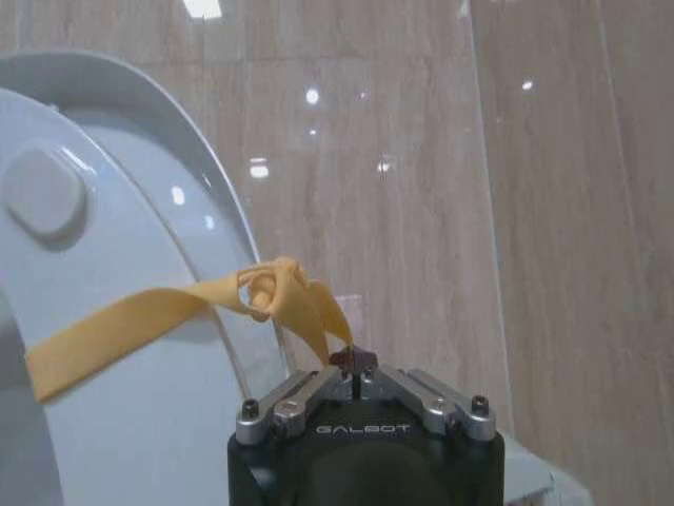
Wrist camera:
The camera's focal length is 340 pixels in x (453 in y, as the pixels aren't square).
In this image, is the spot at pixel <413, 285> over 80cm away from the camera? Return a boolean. False
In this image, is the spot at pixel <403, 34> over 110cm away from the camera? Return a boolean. False
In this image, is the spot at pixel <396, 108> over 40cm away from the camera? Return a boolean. True
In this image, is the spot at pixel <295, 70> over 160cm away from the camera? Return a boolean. False
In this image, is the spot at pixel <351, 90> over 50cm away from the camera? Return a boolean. True
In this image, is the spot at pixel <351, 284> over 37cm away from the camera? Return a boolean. True
